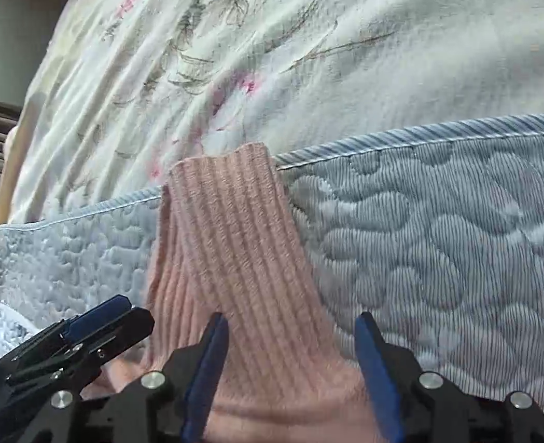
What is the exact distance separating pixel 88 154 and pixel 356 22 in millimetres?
309

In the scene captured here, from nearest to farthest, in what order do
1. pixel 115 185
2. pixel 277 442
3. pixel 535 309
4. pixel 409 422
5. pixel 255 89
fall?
pixel 409 422 → pixel 535 309 → pixel 277 442 → pixel 255 89 → pixel 115 185

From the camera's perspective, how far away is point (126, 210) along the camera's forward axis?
0.842 feet

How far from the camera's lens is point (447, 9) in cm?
13.2

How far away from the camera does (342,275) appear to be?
0.495ft

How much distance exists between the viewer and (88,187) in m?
0.305

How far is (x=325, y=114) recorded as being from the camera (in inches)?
6.71

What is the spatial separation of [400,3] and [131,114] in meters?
0.256

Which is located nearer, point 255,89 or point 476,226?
point 476,226

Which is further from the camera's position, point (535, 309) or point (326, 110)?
point (326, 110)

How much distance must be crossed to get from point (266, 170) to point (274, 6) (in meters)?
0.150

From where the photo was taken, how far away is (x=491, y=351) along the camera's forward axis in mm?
100

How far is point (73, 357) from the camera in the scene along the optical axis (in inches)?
5.12

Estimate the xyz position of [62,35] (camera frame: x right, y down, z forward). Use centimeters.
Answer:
(-50.0, -44.6, 52.9)

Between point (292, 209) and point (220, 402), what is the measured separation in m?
0.118

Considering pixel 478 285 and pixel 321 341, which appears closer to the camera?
pixel 478 285

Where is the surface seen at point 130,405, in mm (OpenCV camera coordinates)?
(-37, 46, 65)

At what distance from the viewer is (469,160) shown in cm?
12.0

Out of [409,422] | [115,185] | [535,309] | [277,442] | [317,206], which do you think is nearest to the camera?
[409,422]

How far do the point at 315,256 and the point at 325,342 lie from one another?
4.5cm

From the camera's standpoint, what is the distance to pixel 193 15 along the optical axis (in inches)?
10.53

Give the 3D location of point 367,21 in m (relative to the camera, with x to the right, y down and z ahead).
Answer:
(0.057, -0.126, 0.161)

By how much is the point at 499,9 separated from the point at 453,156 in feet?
0.337
